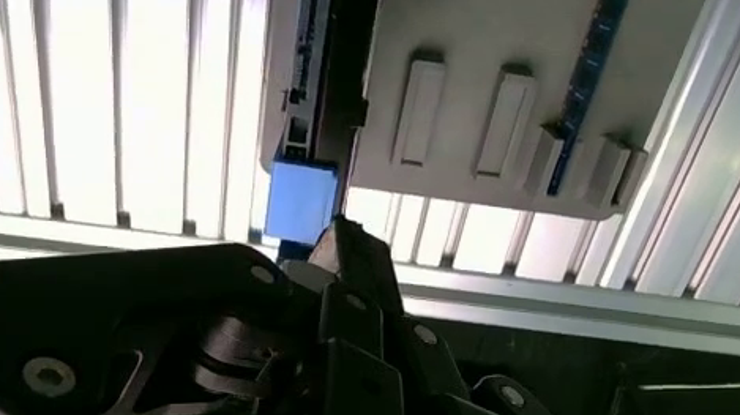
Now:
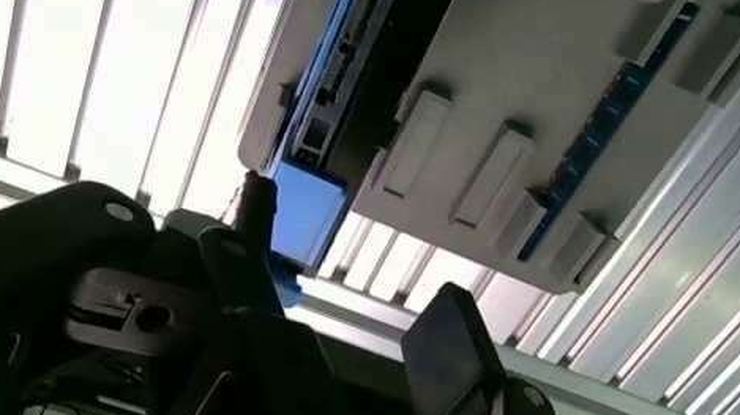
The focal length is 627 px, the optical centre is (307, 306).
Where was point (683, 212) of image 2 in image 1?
[713, 105]
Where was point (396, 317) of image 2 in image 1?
[449, 280]
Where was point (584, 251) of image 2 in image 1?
[613, 171]
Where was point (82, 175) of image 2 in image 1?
[134, 220]
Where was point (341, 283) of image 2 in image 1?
hidden
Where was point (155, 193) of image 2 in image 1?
[198, 220]
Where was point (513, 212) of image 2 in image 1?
[534, 151]
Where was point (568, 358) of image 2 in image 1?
[633, 281]
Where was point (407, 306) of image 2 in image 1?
[456, 267]
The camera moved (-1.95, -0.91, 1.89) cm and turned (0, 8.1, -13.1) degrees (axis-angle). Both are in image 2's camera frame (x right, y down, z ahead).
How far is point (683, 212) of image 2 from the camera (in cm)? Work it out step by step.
Same point in image 1: (713, 105)
Lens distortion: small
With the camera's turn undone = (713, 105) rotated by (0, -8.1, 13.1) degrees = (629, 201)
Disparity in x = 629 - 683 = -54 px
Pixels from centre = 629 - 307 = 322 px
Depth = (focal length * move right - pixels from centre * move ahead) / disparity = (627 * (-1.95) - 322 * 1.89) / (-54) = (-1222.65 - 608.58) / (-54) = -1831.23 / (-54) = 33.9 cm
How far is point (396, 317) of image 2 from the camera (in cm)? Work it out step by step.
Same point in image 1: (449, 280)
Lens distortion: small
With the camera's turn undone = (449, 280) rotated by (0, -8.1, 13.1) degrees = (361, 303)
Disparity in x = 361 - 396 = -35 px
Pixels from centre = 361 - 307 = 54 px
Depth = (focal length * move right - pixels from centre * move ahead) / disparity = (627 * (-1.95) - 54 * 1.89) / (-35) = (-1222.65 - 102.06) / (-35) = -1324.71 / (-35) = 37.8 cm
